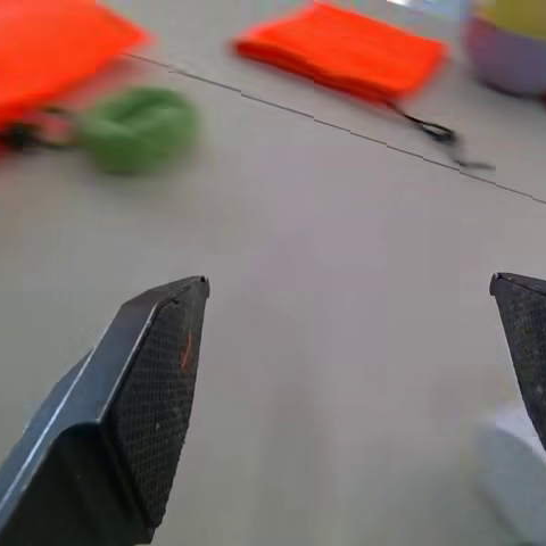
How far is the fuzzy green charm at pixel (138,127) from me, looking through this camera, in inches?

8.9 in.

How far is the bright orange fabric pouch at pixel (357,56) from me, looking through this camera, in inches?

16.2 in.

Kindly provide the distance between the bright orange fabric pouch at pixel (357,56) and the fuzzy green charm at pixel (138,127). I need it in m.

0.258 m.

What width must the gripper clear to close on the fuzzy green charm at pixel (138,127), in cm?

4.1 cm.

